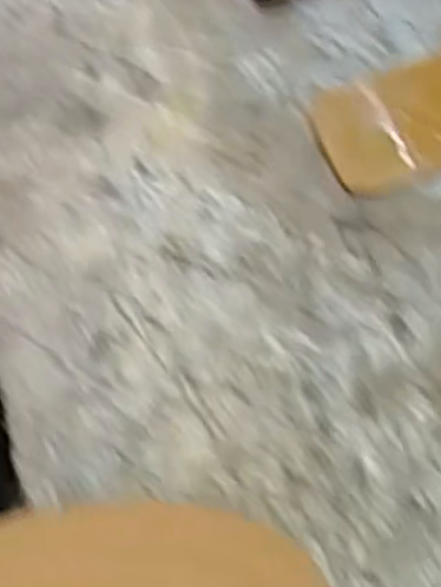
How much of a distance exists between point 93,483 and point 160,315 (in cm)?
5.8

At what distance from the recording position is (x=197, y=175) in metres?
0.306

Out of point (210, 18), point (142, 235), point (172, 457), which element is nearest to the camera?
point (172, 457)

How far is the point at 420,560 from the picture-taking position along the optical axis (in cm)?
26.3

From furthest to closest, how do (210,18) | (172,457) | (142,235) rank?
(210,18) → (142,235) → (172,457)

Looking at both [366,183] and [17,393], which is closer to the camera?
[17,393]

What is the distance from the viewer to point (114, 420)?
0.887ft

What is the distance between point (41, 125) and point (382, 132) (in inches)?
4.97

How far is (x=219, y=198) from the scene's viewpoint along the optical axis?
303 mm

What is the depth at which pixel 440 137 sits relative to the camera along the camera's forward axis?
12.28 inches

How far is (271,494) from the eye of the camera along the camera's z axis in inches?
10.47

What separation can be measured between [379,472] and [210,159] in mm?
124

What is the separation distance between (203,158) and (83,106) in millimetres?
50

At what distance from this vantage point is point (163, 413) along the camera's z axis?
272 millimetres

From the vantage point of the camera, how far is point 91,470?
0.872 feet

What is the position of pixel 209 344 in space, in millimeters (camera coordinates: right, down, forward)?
(-4, 17, 281)

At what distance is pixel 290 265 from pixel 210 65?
89 mm

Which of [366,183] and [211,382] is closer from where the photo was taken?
[211,382]

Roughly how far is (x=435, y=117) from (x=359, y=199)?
4.5 cm

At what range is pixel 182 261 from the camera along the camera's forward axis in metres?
0.292

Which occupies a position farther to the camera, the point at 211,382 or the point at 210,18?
the point at 210,18

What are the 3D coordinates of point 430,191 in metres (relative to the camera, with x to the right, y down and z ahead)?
(0.077, -0.038, 0.307)

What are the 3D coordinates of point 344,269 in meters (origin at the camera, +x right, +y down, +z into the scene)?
(0.044, -0.009, 0.296)
